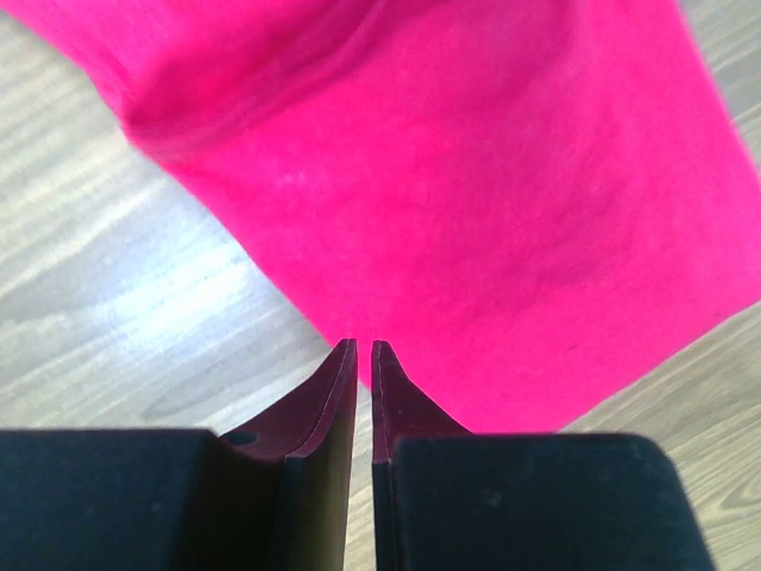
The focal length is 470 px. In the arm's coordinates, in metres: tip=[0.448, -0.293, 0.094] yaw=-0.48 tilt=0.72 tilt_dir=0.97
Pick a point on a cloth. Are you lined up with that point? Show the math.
Cloth: pixel (503, 189)
Where the gripper would land, going straight down: (355, 310)
Error right in the picture ≈ 0.065 m
Error up in the picture ≈ 0.053 m
Picture right, in the arm's axes = (cos(yaw), sin(yaw)) = (cos(-0.48), sin(-0.48)) = (0.887, -0.462)
Picture up, in the arm's axes = (-sin(yaw), cos(yaw)) = (0.462, 0.887)
Move = error right × picture right + error up × picture up = 0.065 × (0.887, -0.462) + 0.053 × (0.462, 0.887) = (0.082, 0.017) m
Goal = tip + move = (0.448, -0.293) + (0.082, 0.017) = (0.530, -0.276) m
Length of the move = √(0.082² + 0.017²) = 0.084 m
Lined up (within 0.02 m)? 0.084 ≥ 0.02, so no
